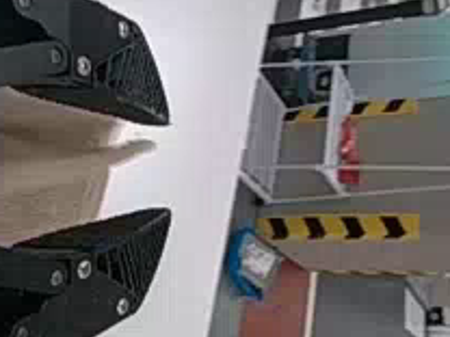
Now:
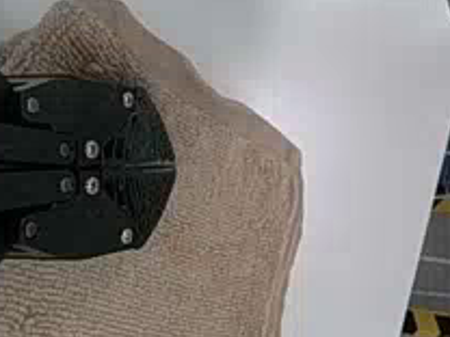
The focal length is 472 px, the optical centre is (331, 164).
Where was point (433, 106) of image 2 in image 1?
[244, 12]
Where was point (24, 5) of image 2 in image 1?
out of view
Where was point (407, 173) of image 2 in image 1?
[219, 77]
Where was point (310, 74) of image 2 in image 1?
out of view
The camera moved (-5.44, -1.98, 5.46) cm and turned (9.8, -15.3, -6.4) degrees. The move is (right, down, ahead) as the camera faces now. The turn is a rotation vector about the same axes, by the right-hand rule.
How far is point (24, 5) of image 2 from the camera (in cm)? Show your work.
Match in image 1: out of view, so can't triangulate
Depth by eye ≈ 18.7 cm
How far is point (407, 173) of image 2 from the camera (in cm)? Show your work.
Match in image 1: (219, 77)
Lens distortion: small
Without the rotation = (219, 77) rotated by (-9.8, 15.3, 6.4) degrees = (353, 156)
Shift in x = 353 − 407 = -54 px
Pixels from centre = 353 − 331 = 22 px
Depth = (focal length × move right − pixels from centre × move ahead) ÷ shift = (472 × (-5.44) − 22 × 5.46) ÷ (-54) = (-2567.68 − 120.12) ÷ (-54) = -2687.8 ÷ (-54) = 49.8 cm
